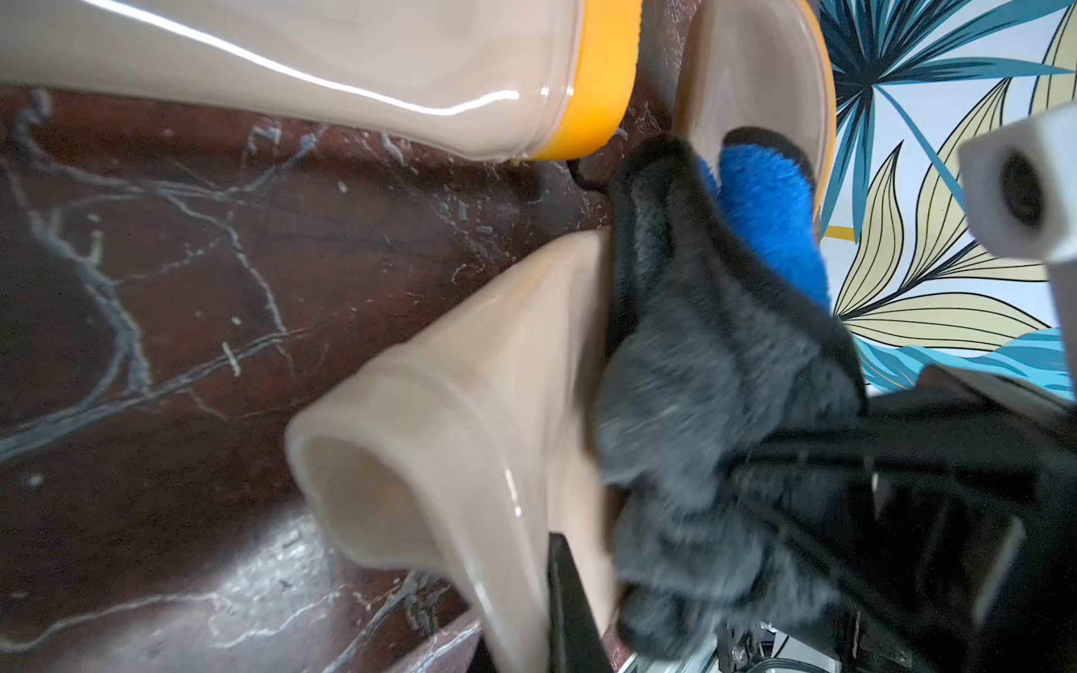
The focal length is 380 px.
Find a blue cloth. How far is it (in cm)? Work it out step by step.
Pixel: (764, 197)
Edges: (737, 145), (828, 309)
Size in pixels = √((828 - 737)² + (309 - 145)²) = 188 px
Real size ≈ 6.0 cm
Distance from the camera = focal length · real size / size in pixels = 380 · 6.0 / 188 = 12.1 cm
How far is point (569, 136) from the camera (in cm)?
13.1
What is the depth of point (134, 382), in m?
0.093
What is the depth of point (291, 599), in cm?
11.7
